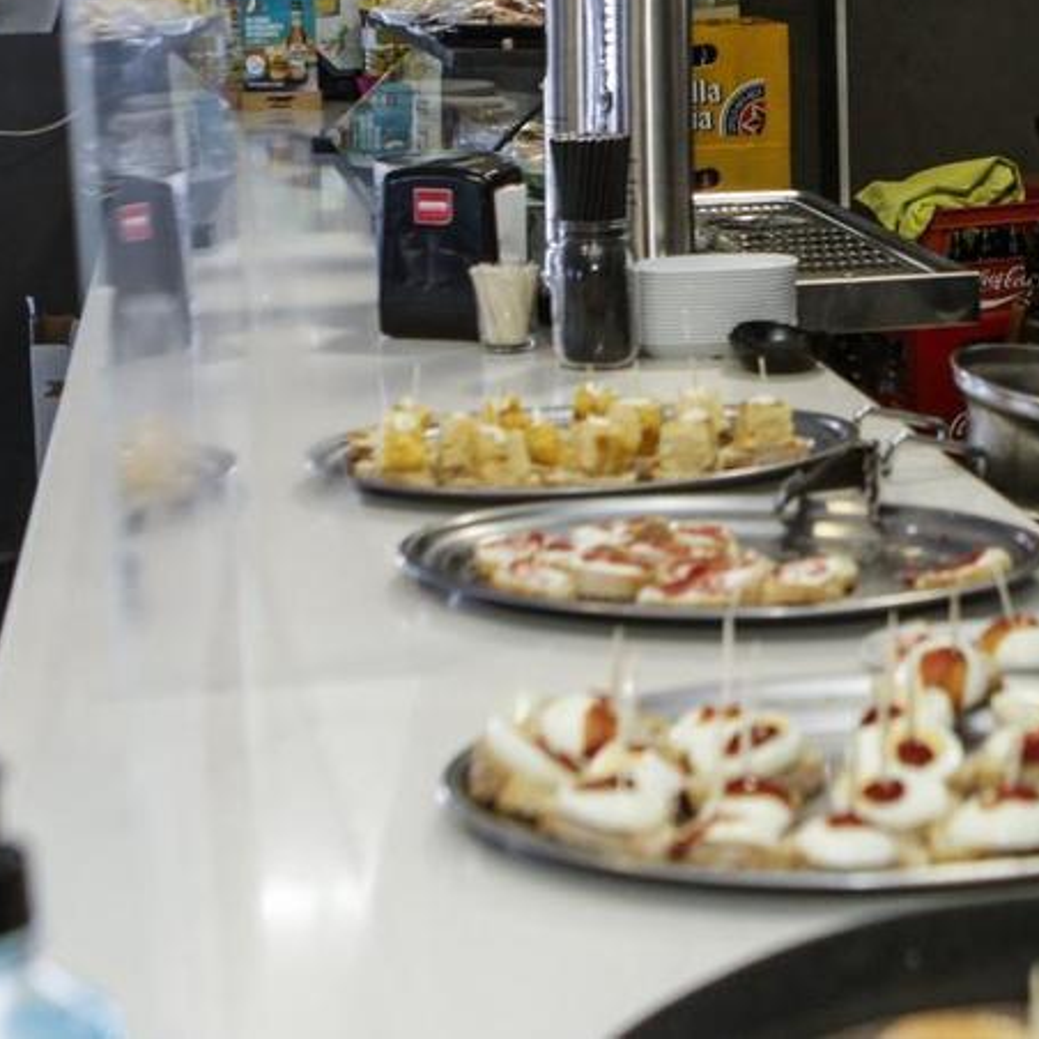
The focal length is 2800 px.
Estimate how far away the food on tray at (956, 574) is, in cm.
198.6
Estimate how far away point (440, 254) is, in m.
3.186
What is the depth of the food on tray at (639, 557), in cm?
199.0
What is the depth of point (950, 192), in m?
6.418
